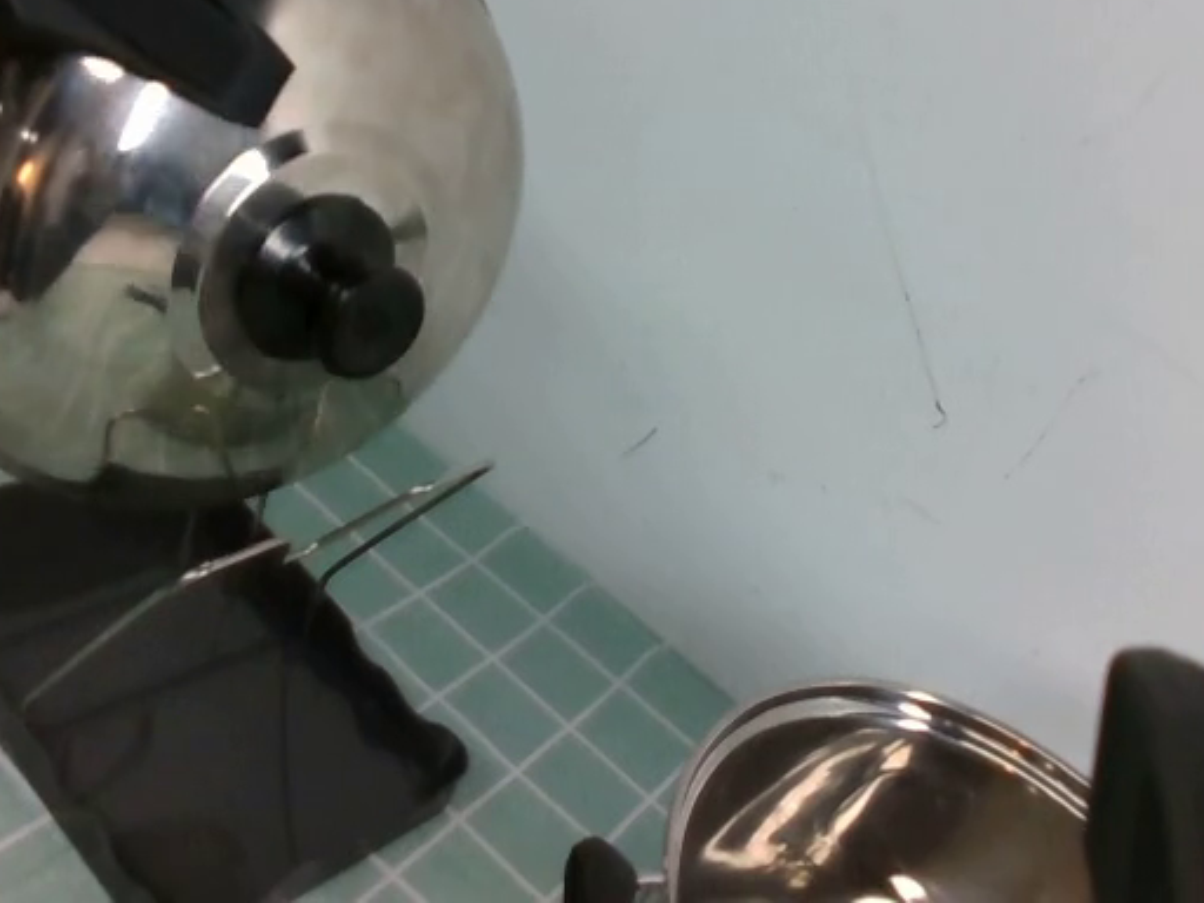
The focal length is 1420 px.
(1) If the image were rotated 180 degrees, which side would the knob be on, right or left?
Solution: Right.
(2) Facing the same way as the lens, would the knob be off to your right or left?
Solution: Left.
